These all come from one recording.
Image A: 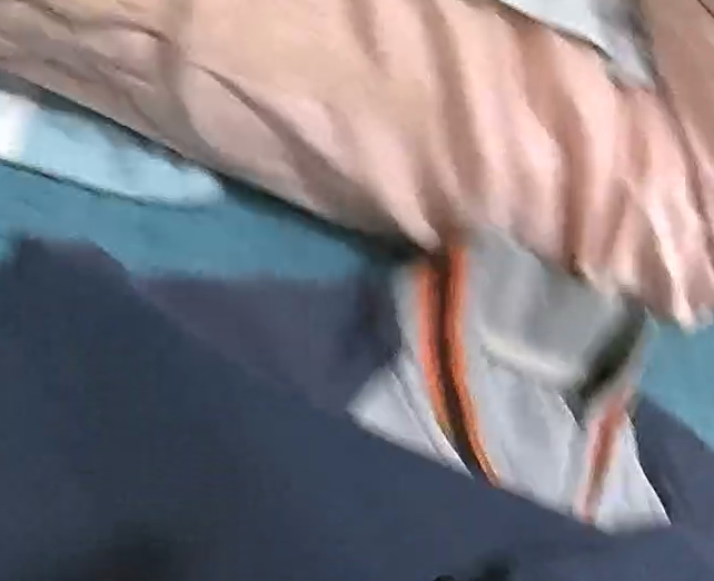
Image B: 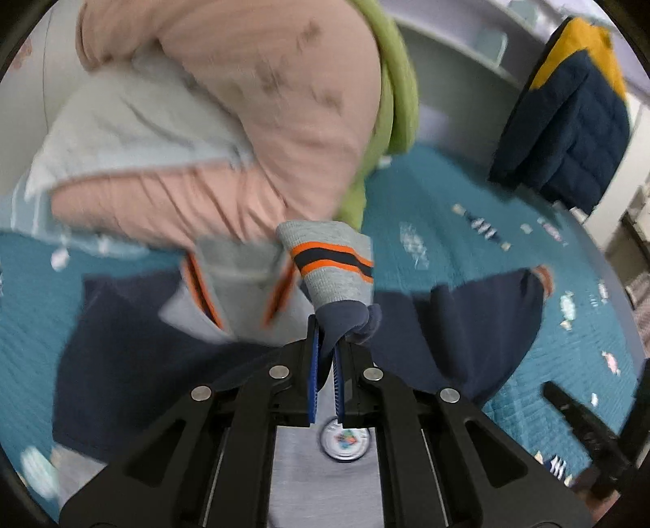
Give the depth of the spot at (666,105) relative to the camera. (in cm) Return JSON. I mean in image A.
{"result_cm": 26.8}
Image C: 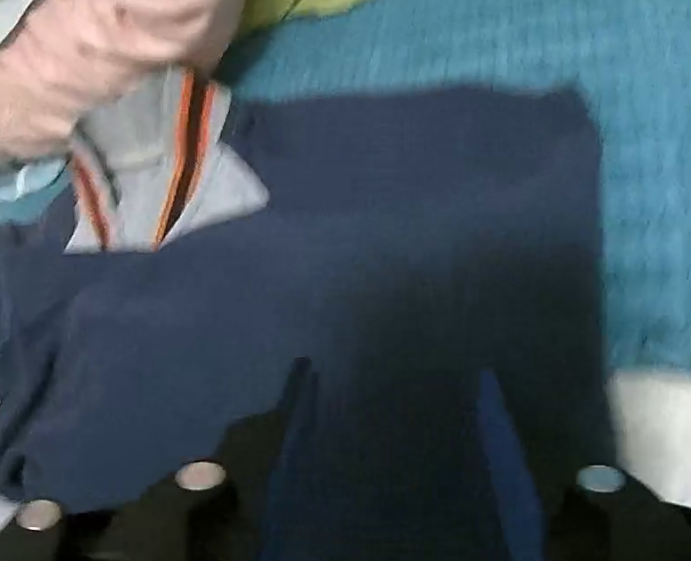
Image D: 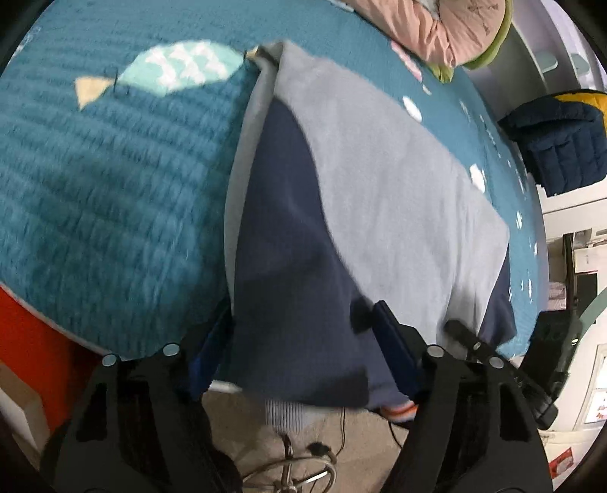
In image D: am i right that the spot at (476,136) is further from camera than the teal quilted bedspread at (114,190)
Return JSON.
{"result": true}
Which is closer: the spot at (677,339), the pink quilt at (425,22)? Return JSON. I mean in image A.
{"result": "pink quilt at (425,22)"}
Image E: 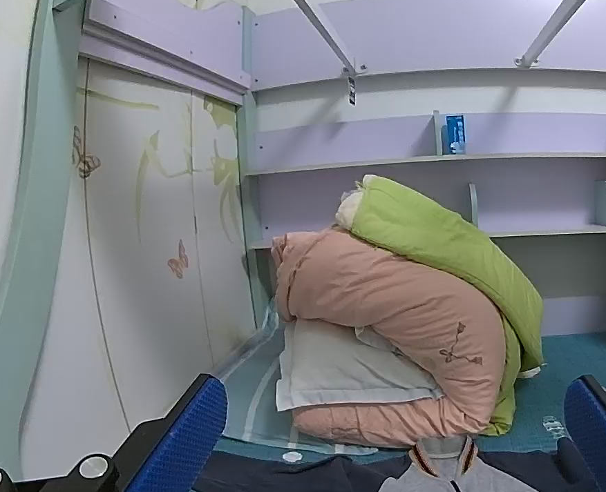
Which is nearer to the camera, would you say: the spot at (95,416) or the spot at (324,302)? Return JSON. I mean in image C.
{"result": "spot at (324,302)"}
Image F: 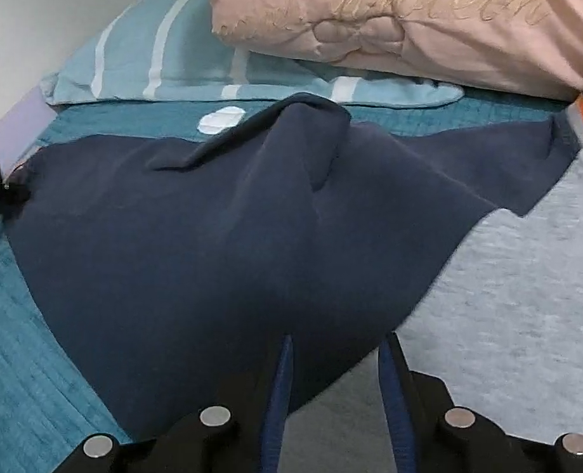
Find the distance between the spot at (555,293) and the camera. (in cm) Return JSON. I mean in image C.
{"result_cm": 16.6}
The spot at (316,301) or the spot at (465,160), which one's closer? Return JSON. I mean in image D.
{"result": "spot at (316,301)"}
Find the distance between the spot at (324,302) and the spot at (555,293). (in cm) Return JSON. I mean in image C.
{"result_cm": 8.7}
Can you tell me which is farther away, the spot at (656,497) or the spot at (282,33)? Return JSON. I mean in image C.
{"result": "spot at (282,33)"}
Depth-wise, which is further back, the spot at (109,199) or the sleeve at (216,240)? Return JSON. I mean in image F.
{"result": "spot at (109,199)"}
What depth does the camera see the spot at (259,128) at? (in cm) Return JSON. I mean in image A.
{"result_cm": 23.3}
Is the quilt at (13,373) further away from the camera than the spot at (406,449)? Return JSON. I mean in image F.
{"result": true}
